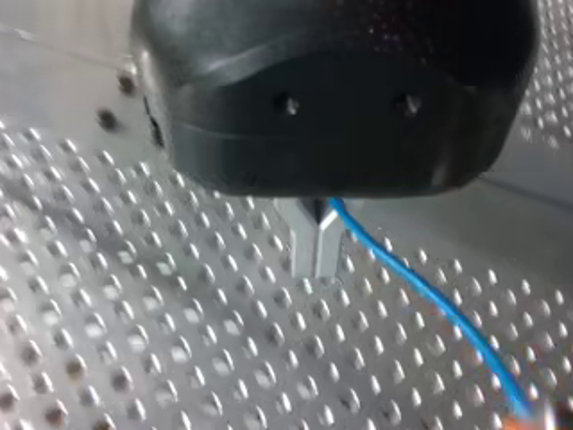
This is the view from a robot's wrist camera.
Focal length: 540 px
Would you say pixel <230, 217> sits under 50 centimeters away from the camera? yes
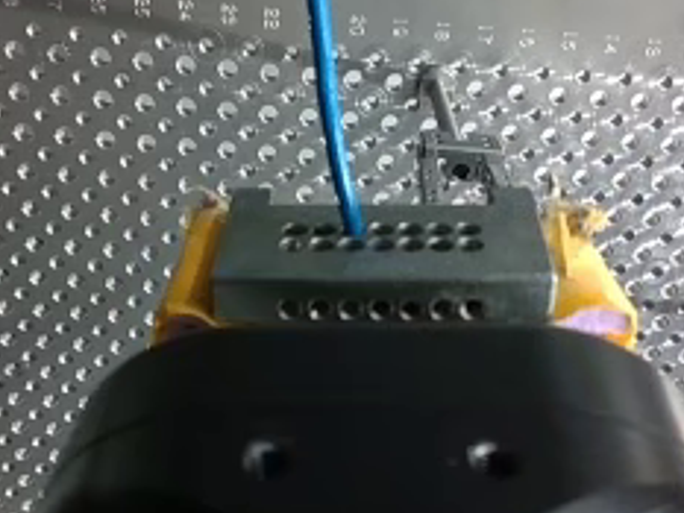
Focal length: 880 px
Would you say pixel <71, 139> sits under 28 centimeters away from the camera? no
